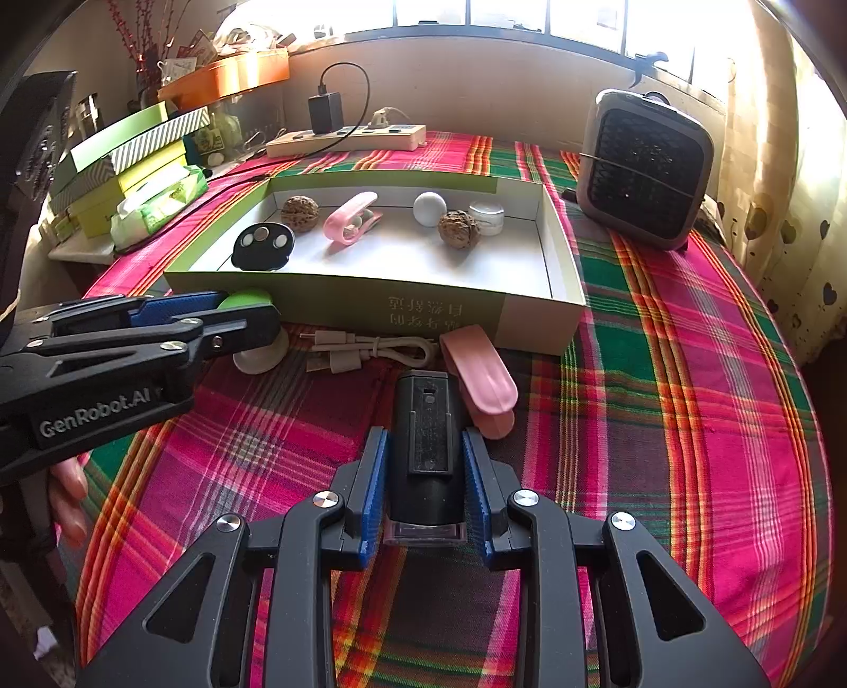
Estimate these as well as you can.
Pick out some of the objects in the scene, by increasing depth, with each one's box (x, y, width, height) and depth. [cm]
pink plastic clip: [440, 325, 78, 114], 11.8 cm
white USB cable: [300, 330, 138, 43], 15.0 cm
gray portable heater: [577, 89, 137, 161], 18.4 cm
walnut: [438, 211, 42, 38], 19.6 cm
black oval object: [231, 222, 64, 49], 19.6 cm
pink plastic clip: [323, 192, 59, 54], 20.7 cm
white ball: [413, 192, 34, 36], 22.0 cm
walnut: [281, 195, 38, 38], 22.1 cm
white power strip: [267, 124, 159, 34], 37.1 cm
black power adapter: [308, 82, 36, 52], 37.5 cm

